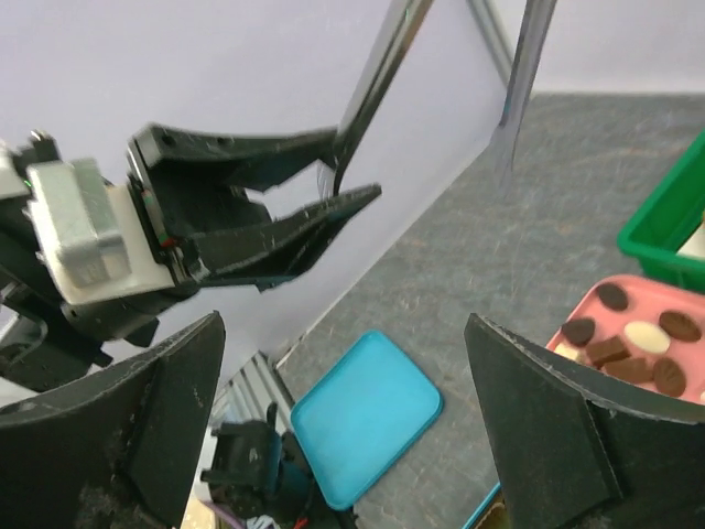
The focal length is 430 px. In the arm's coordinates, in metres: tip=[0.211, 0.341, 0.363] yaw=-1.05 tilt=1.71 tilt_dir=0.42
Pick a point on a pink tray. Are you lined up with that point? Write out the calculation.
Pink tray: at (652, 298)
Spot straight below the gripper: below the picture
Gap right in the picture ≈ 0.150 m
Gap up in the picture ≈ 0.214 m
Picture right, in the arm's axes = (cos(yaw), sin(yaw)) = (cos(-1.05), sin(-1.05)) = (0.498, -0.867)
Picture up, in the arm's axes = (-sin(yaw), cos(yaw)) = (0.867, 0.498)
Move = gap right × picture right + gap up × picture up = 0.150 × (0.498, -0.867) + 0.214 × (0.867, 0.498) = (0.260, -0.023) m
Target = tip + move = (0.211, 0.341) + (0.260, -0.023) = (0.471, 0.318) m
Distance to move = √(0.260² + (-0.023)²) = 0.261 m
Lined up (within 0.02 m)? 0.261 ≥ 0.02, so no
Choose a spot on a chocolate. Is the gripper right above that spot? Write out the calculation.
Chocolate: at (679, 325)
Spot straight below the gripper: below the picture
Gap right in the picture ≈ 0.152 m
Gap up in the picture ≈ 0.169 m
Picture right, in the arm's axes = (cos(yaw), sin(yaw)) = (cos(-1.05), sin(-1.05)) = (0.498, -0.867)
Picture up, in the arm's axes = (-sin(yaw), cos(yaw)) = (0.867, 0.498)
Move = gap right × picture right + gap up × picture up = 0.152 × (0.498, -0.867) + 0.169 × (0.867, 0.498) = (0.222, -0.048) m
Target = tip + move = (0.211, 0.341) + (0.222, -0.048) = (0.433, 0.293) m
Distance to move = √(0.222² + (-0.048)²) = 0.227 m
Lined up (within 0.02 m)? 0.227 ≥ 0.02, so no
